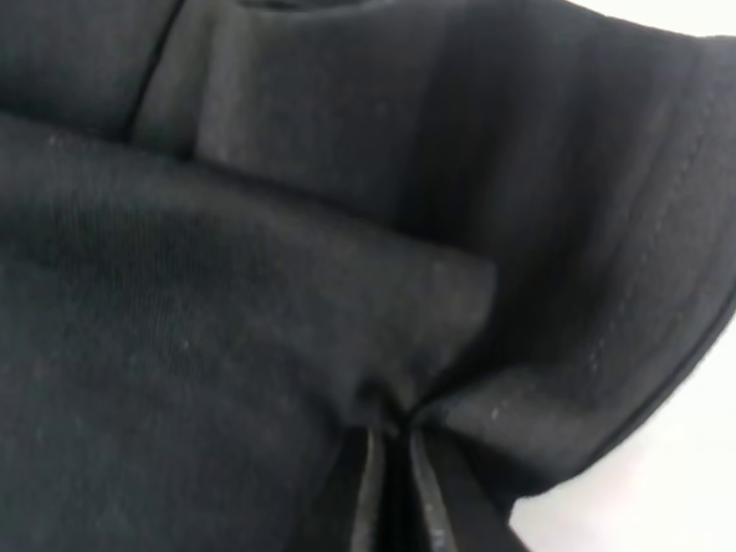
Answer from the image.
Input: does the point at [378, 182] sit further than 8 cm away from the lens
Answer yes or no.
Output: Yes.
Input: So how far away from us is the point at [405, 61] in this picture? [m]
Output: 0.120 m.
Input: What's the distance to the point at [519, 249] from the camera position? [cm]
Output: 11.7 cm.
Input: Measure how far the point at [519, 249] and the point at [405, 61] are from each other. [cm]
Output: 3.5 cm.
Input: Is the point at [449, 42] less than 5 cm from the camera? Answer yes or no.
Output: No.
